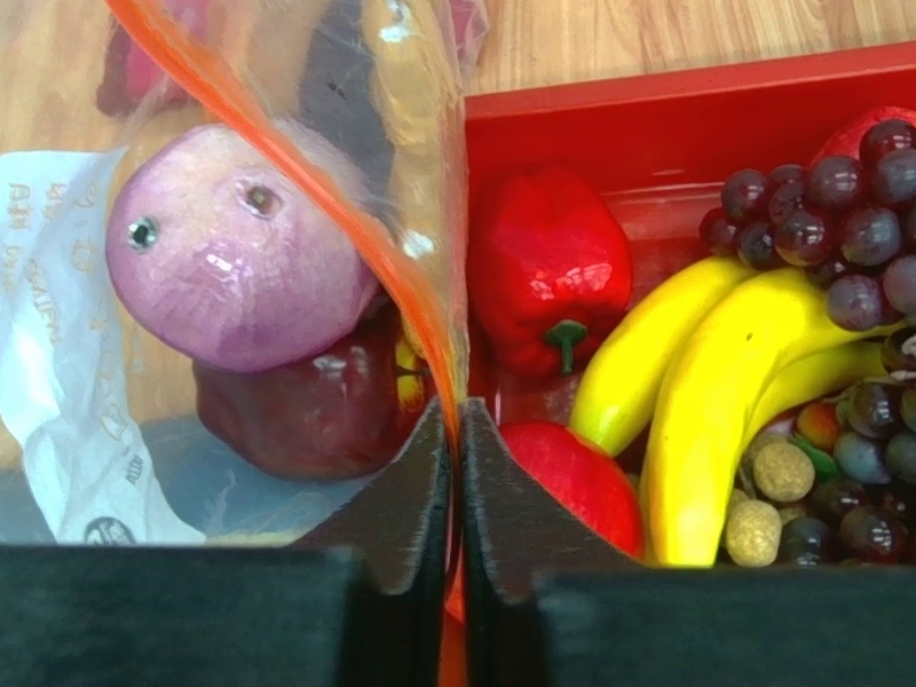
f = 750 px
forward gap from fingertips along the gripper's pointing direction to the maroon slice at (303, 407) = 5.0 centimeters
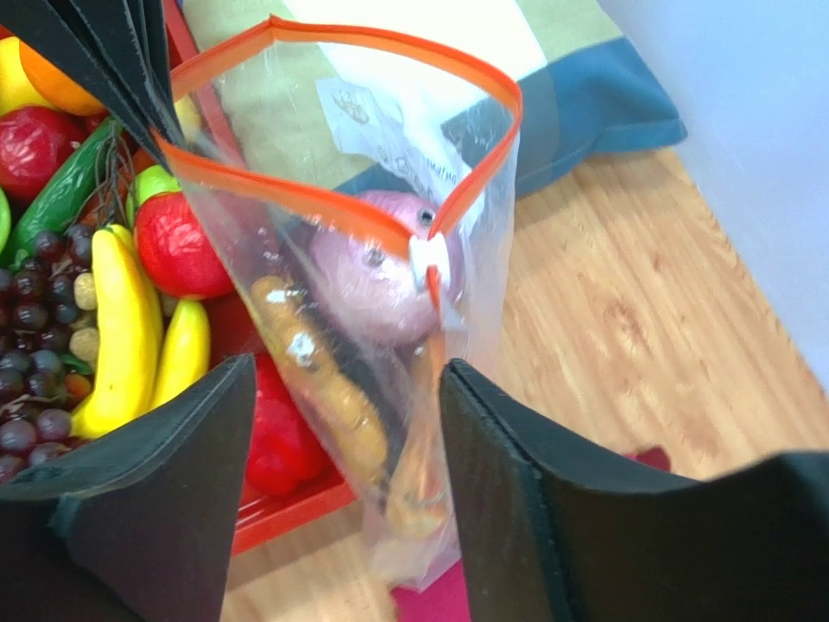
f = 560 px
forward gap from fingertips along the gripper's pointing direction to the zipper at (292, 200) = 6.5 centimeters
